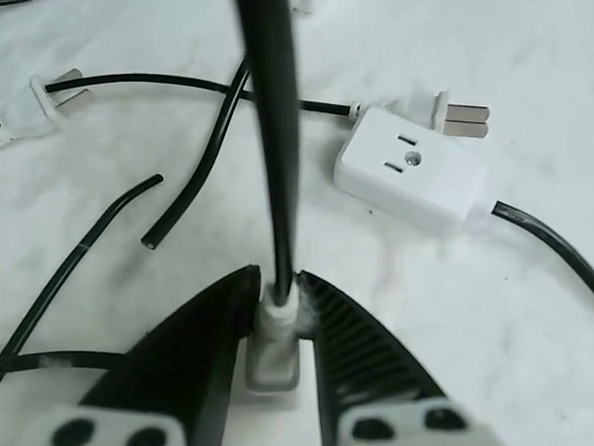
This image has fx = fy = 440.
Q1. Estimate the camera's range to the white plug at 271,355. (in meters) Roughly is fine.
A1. approximately 0.12 meters

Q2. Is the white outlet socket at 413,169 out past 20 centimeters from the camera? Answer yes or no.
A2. no

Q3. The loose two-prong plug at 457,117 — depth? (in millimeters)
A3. approximately 174 millimeters

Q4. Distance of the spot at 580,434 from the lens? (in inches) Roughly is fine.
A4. approximately 5 inches

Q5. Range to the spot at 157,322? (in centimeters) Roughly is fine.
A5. approximately 15 centimeters

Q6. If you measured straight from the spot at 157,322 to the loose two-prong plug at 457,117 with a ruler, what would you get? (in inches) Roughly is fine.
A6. approximately 5 inches

